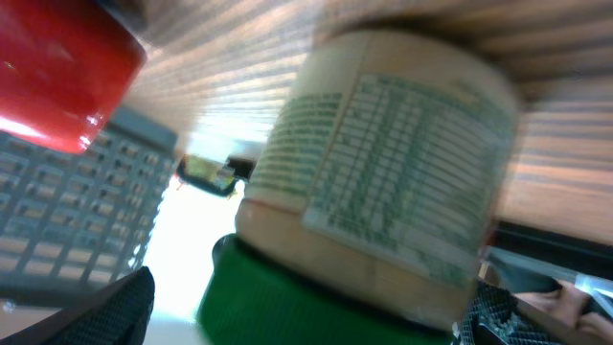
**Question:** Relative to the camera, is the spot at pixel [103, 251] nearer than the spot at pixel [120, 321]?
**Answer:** No

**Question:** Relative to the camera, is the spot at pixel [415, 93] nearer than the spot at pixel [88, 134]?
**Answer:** Yes

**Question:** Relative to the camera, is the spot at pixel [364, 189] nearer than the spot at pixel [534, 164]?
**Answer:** Yes

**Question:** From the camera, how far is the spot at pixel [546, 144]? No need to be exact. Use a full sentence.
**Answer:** The depth at the spot at pixel [546, 144] is 0.10 meters.

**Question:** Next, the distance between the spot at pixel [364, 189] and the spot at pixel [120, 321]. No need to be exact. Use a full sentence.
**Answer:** The actual distance between the spot at pixel [364, 189] and the spot at pixel [120, 321] is close to 0.07 meters.

